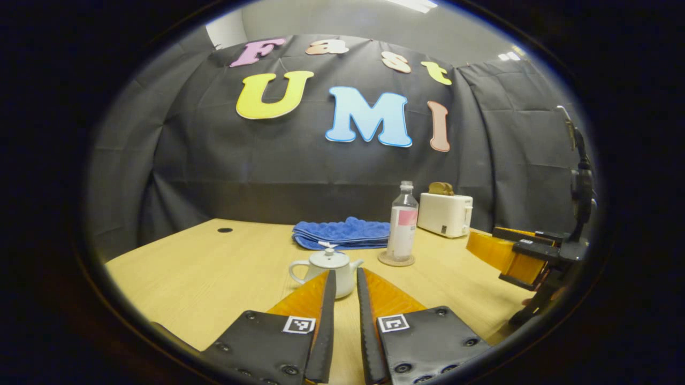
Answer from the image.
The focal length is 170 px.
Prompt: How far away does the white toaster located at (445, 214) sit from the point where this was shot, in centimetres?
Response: 51 centimetres

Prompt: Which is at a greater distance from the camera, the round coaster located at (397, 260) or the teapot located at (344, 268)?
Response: the round coaster

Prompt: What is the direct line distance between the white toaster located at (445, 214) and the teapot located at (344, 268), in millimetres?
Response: 463 millimetres

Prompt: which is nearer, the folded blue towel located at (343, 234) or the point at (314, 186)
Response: the folded blue towel located at (343, 234)

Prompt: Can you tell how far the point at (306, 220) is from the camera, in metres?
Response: 0.65 metres

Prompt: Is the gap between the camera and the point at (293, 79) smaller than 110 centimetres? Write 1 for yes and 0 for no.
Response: 1

